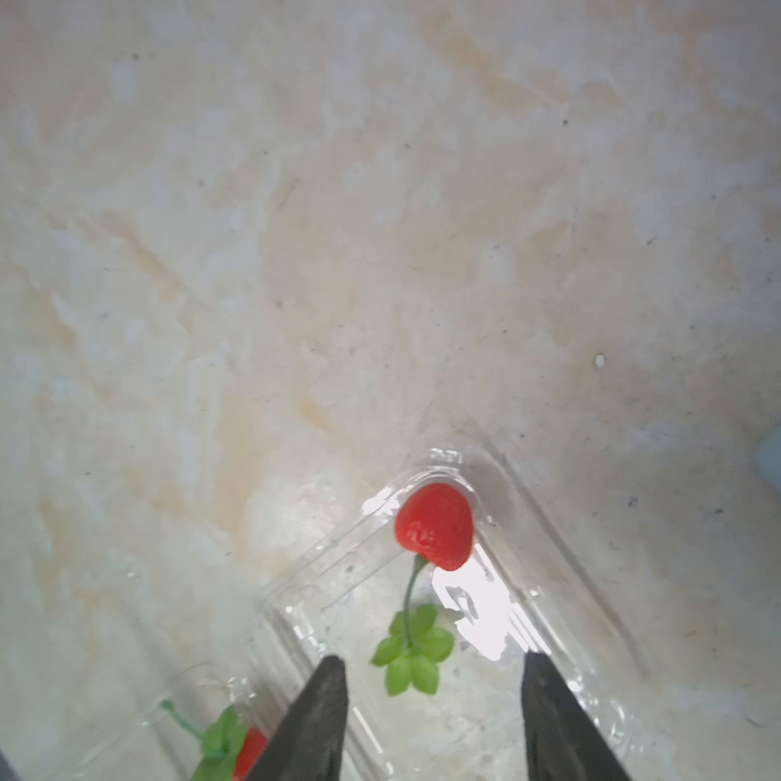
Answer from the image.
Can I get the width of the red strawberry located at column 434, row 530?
approx. 1.0 inches
